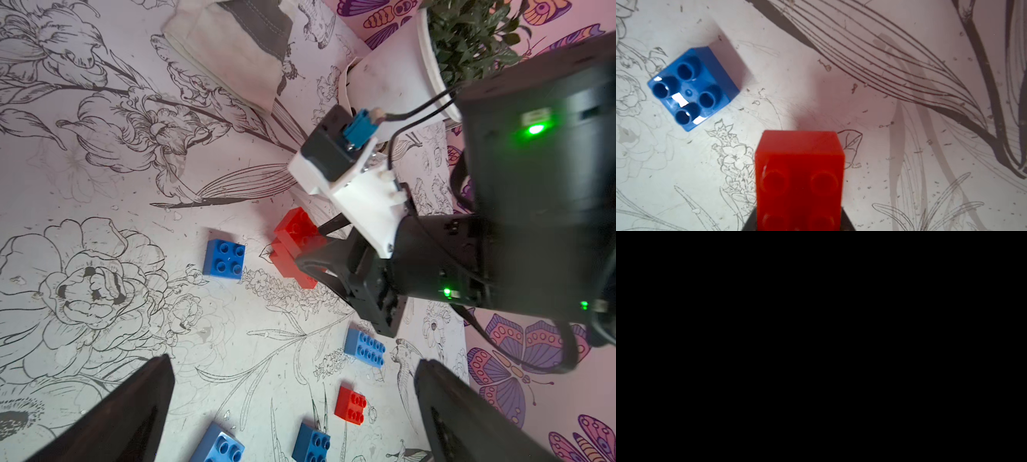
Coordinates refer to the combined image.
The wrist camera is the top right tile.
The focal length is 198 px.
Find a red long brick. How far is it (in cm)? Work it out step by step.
Pixel: (799, 193)
Edge pixels: (757, 207), (841, 207)
Size in pixels = 841 - 757 = 84 px
Physical size ≈ 3.0 cm
Distance = focal length * physical size / size in pixels = 198 * 3.0 / 84 = 7.1 cm
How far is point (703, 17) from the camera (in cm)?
11.1
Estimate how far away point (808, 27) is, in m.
0.113
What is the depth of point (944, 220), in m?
0.155
